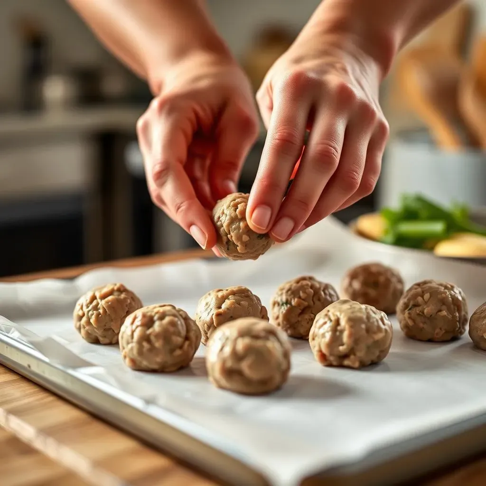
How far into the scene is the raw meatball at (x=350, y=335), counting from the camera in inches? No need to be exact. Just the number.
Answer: 21
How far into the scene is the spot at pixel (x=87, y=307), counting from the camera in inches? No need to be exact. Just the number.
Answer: 23
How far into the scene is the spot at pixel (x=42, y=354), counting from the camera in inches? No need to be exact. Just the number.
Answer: 21
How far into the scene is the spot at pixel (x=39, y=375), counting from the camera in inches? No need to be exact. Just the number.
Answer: 21
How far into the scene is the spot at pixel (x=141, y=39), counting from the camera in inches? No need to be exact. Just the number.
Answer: 26
